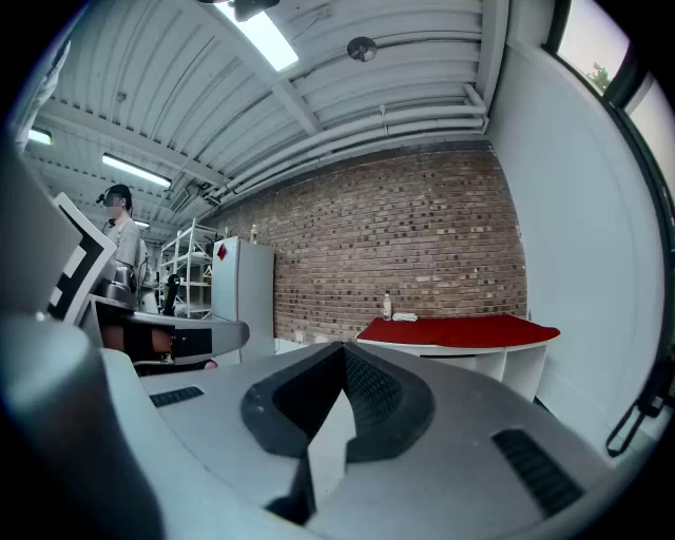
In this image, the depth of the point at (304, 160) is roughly 1.77 m.
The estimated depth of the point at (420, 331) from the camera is 0.92 m.
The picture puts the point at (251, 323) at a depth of 1.54 m.
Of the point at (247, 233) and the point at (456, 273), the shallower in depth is the point at (456, 273).
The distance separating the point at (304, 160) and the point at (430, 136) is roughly 1.48 m.
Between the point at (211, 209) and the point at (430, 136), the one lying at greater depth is the point at (211, 209).
